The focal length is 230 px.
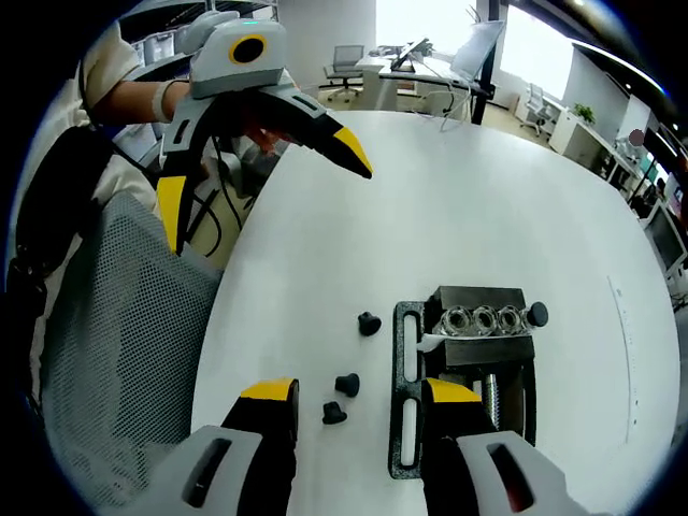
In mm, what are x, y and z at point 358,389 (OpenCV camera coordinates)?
(3, 90, 161)

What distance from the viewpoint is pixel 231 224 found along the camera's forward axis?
1299 millimetres

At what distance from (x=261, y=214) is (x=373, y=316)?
0.195 meters

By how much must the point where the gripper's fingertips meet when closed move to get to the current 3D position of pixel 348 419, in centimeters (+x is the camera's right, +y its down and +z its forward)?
(-0.8, 5.0, 2.4)

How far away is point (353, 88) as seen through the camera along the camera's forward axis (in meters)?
2.903

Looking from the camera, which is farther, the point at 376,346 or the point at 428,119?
the point at 428,119

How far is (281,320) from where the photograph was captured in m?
0.194

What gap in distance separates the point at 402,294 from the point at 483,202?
19.2 cm

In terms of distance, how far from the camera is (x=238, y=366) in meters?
0.172

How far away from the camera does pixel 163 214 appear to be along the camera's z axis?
0.092 metres

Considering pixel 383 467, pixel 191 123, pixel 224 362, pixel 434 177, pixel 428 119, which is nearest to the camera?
pixel 191 123

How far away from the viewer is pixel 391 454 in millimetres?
129

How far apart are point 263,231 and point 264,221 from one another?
0.017 meters

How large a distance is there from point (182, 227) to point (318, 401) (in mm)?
156

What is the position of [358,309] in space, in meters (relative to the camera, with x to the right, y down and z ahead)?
(0.003, 0.031, 0.199)

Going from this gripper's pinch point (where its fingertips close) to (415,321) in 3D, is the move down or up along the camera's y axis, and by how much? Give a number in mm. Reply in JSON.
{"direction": "up", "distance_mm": 20}

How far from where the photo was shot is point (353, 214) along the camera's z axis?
260 millimetres

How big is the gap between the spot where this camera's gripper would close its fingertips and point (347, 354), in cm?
5.3

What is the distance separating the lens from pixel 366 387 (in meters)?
0.163

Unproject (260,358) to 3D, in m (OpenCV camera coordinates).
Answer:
(-0.081, 0.073, 0.177)

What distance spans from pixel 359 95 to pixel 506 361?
153.95 inches

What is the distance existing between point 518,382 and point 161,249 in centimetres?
34.4

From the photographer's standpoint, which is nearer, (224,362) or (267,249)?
(224,362)

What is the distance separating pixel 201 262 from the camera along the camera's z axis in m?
0.212

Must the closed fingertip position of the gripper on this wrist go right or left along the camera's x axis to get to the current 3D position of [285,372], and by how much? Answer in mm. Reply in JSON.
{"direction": "left", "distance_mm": 61}

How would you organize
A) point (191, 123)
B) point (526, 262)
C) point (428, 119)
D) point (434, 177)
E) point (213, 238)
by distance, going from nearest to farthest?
point (191, 123) < point (526, 262) < point (434, 177) < point (428, 119) < point (213, 238)
